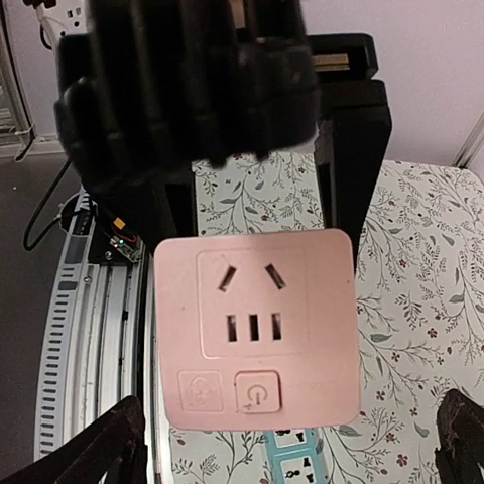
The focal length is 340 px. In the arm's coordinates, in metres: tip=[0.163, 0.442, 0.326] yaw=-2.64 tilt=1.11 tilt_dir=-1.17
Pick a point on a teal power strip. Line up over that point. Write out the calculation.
Teal power strip: pixel (295, 456)
Spot straight below the gripper: (291, 417)
Offset right in the picture ≈ 0.059 m
Offset up in the picture ≈ 0.000 m
Picture right, in the arm's axes = (cos(yaw), sin(yaw)) = (cos(-2.64), sin(-2.64)) = (-0.877, -0.481)
Picture up, in the arm's axes = (-sin(yaw), cos(yaw)) = (0.481, -0.877)
Move = offset right · picture right + offset up · picture up = 0.059 · (-0.877, -0.481) + 0.000 · (0.481, -0.877) = (-0.052, -0.028) m
New position = tip + move = (0.163, 0.442) + (-0.052, -0.028) = (0.111, 0.414) m
Distance to move = √((-0.052)² + (-0.028)²) = 0.059 m
Lined up already (within 0.02 m)? 0.059 ≥ 0.02, so no
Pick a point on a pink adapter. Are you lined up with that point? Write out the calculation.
Pink adapter: pixel (257, 313)
Spot straight below the gripper: (291, 417)
Offset right in the picture ≈ -0.012 m
Offset up in the picture ≈ 0.026 m
Picture right, in the arm's axes = (cos(yaw), sin(yaw)) = (cos(-2.64), sin(-2.64)) = (-0.877, -0.481)
Picture up, in the arm's axes = (-sin(yaw), cos(yaw)) = (0.481, -0.877)
Move = offset right · picture right + offset up · picture up = -0.012 · (-0.877, -0.481) + 0.026 · (0.481, -0.877) = (0.023, -0.017) m
New position = tip + move = (0.163, 0.442) + (0.023, -0.017) = (0.186, 0.425) m
Distance to move = √(0.023² + (-0.017)²) = 0.029 m
Lined up (within 0.02 m)? 0.029 ≥ 0.02, so no
